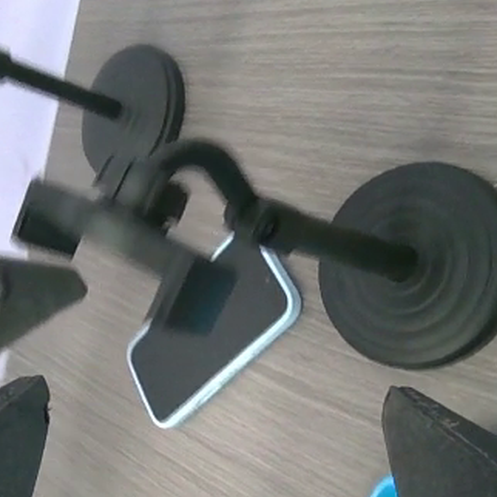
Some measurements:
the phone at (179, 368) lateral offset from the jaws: 3 centimetres left.
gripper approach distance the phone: 17 centimetres.
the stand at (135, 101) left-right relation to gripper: Left.
